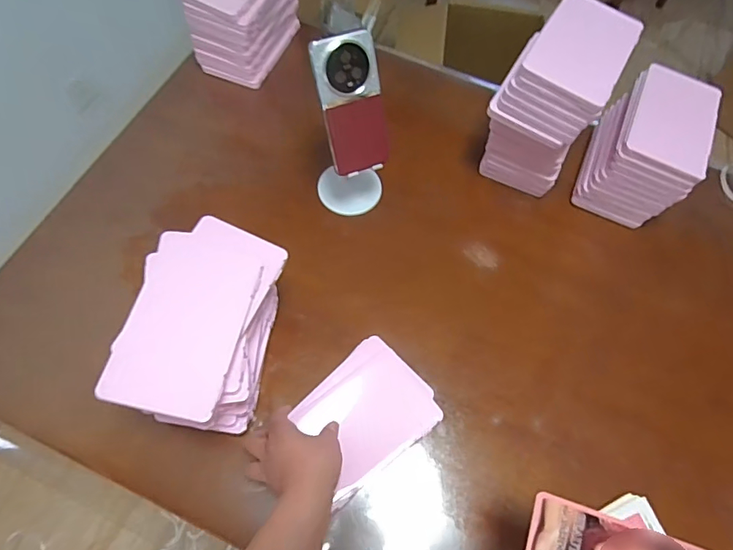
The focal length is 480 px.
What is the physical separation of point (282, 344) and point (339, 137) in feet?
0.925

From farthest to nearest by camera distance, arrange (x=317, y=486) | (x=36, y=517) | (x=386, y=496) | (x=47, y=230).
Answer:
(x=36, y=517) → (x=47, y=230) → (x=386, y=496) → (x=317, y=486)

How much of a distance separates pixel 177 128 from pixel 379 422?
57.3cm

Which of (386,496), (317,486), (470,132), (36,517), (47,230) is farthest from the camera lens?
(36,517)

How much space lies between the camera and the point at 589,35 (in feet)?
2.044

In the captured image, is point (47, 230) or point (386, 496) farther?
point (47, 230)

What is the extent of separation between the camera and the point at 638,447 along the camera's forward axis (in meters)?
0.604

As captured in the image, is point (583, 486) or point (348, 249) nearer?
point (583, 486)

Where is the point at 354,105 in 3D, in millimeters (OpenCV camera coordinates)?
(-15, -211, 597)

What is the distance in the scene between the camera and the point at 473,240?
0.740 m

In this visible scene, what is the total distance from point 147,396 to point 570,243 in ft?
2.024

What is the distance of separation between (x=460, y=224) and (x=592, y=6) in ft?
1.093

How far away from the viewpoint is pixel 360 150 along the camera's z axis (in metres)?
0.622

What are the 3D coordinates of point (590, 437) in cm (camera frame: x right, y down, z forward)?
(28.6, 20.7, 61.2)

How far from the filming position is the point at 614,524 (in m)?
0.408

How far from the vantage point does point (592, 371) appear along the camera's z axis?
0.647 metres

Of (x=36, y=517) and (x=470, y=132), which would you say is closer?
(x=470, y=132)

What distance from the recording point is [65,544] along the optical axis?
1.213m

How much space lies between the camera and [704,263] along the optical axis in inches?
28.29

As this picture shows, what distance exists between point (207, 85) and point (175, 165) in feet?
0.601

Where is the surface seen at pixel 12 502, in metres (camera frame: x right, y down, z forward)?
(-0.907, 0.582, 1.227)

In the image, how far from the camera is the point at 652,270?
0.710 meters

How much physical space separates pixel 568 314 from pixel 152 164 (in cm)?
66.2
